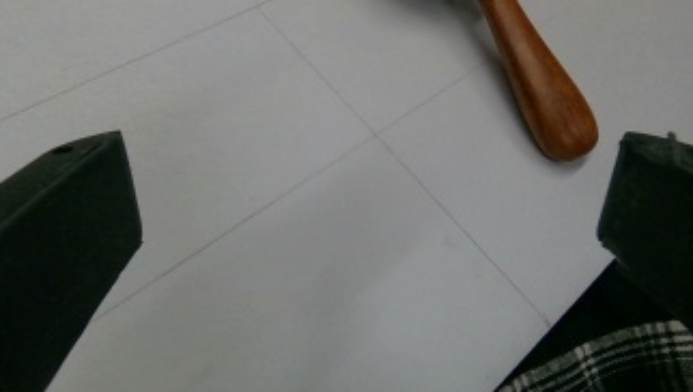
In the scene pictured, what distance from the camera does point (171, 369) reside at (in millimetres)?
158

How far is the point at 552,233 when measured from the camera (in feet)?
0.68

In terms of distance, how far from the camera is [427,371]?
0.567 ft

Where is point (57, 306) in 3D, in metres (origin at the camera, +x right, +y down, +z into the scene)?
(-0.042, 0.016, 0.067)

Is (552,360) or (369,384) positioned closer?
(369,384)

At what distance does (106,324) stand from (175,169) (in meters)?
0.06

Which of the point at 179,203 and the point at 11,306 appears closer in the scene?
the point at 11,306

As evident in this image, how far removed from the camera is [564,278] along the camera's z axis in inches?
7.84

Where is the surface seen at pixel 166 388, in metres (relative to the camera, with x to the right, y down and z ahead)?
(-0.060, 0.065, 0.155)

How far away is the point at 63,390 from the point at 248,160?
0.344ft

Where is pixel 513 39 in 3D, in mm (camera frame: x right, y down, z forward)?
(80, -76, 226)

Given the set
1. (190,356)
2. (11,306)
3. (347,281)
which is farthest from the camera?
(347,281)

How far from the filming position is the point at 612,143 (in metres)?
0.24

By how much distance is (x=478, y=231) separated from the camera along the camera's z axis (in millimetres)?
202

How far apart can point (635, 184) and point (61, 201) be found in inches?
3.62

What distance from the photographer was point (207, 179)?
0.624ft

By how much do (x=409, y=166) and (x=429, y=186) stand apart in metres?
0.01

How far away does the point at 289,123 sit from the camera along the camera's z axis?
20.9cm

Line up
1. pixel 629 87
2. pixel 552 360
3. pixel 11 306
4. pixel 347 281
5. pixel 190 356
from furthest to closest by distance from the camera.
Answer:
pixel 629 87 → pixel 552 360 → pixel 347 281 → pixel 190 356 → pixel 11 306

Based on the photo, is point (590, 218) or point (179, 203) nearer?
point (179, 203)

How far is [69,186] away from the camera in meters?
0.07

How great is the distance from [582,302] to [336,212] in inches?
4.57

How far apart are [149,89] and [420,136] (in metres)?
0.12
